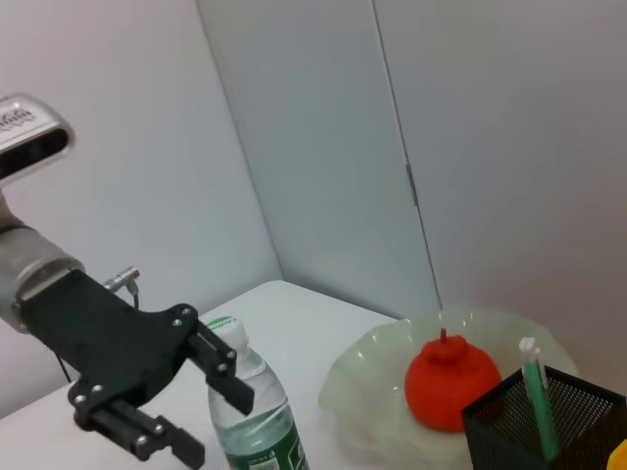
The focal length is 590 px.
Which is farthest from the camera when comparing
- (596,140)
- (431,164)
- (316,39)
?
(316,39)

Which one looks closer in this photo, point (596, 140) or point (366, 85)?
point (596, 140)

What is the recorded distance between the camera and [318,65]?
67.3cm

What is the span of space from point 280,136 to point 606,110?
474 mm

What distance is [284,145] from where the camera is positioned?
0.81m

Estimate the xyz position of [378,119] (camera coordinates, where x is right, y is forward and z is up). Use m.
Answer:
(0.061, 0.623, 0.123)

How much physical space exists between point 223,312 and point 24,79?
41.8 centimetres

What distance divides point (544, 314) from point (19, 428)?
2.076ft

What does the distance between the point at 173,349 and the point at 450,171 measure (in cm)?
32.3

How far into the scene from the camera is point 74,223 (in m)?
0.82

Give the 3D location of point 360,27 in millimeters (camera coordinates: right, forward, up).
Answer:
(39, 589, 206)

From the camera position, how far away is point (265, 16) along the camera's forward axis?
2.376 feet

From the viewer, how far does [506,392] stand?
404mm

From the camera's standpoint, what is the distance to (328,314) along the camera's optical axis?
2.657 ft

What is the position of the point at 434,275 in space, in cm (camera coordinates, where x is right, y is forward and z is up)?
(12.6, 65.3, -4.3)

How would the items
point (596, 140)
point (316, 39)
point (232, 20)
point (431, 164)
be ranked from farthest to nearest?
point (232, 20)
point (316, 39)
point (431, 164)
point (596, 140)

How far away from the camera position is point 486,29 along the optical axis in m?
0.47

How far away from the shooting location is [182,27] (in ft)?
2.82

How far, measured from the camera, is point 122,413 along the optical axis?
1.091ft

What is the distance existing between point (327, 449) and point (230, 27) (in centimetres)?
55.8

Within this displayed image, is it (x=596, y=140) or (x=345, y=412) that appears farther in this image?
(x=345, y=412)

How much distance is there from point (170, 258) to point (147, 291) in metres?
0.06

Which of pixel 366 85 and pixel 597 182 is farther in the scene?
pixel 366 85
